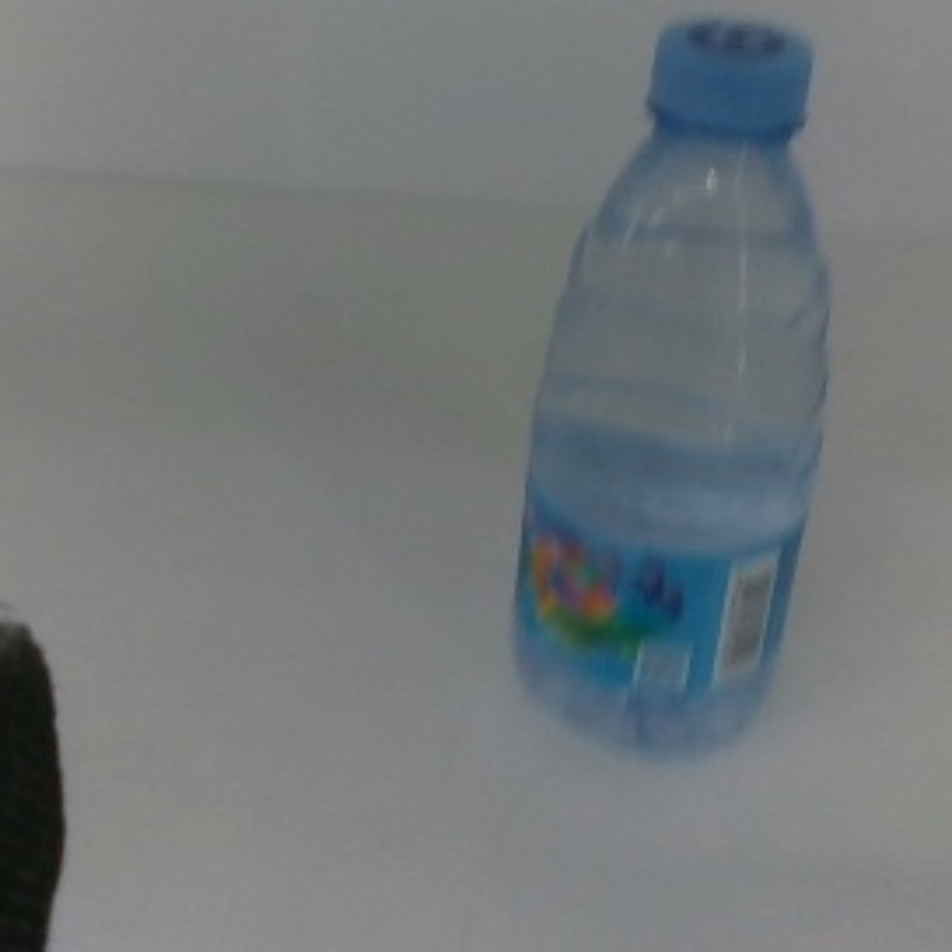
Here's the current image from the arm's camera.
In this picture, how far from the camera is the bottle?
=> ~33.5 cm
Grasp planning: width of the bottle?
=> ~6.1 cm
